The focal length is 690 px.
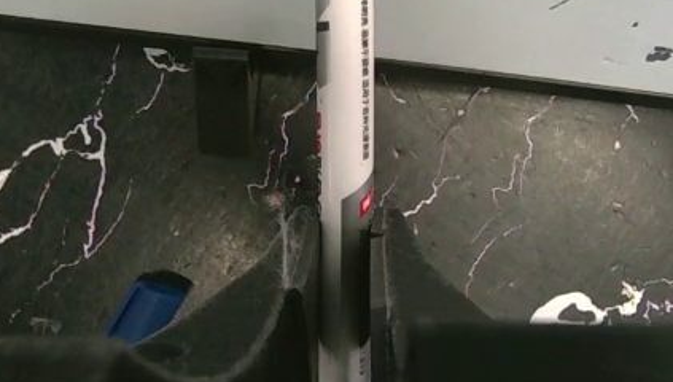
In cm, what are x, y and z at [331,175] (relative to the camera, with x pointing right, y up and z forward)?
(-0.1, 0.3, 12.4)

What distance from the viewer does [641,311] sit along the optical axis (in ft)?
0.668

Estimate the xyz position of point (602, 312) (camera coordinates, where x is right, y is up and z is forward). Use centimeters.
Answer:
(8.0, -3.6, 20.4)

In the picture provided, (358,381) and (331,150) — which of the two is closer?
(358,381)

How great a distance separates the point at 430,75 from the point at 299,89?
3.8cm

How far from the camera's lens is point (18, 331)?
20.7cm

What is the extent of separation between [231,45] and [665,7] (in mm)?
103

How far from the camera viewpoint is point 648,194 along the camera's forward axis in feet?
0.655

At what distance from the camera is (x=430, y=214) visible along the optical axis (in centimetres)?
20.1

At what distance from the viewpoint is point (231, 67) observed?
0.525 ft

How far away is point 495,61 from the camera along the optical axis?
6.57 inches

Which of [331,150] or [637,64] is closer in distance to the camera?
[331,150]

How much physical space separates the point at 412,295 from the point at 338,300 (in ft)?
0.095

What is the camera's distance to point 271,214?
0.202 m

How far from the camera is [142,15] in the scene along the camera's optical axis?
16.6cm

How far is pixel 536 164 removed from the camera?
19.9cm

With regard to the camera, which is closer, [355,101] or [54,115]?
[355,101]

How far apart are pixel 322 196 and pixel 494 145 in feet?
0.286

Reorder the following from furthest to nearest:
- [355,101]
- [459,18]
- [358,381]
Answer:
[459,18]
[355,101]
[358,381]

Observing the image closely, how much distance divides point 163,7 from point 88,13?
1.9 centimetres

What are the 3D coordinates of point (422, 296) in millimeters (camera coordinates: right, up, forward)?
(12, -14, 95)

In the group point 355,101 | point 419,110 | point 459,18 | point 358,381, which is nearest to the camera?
point 358,381
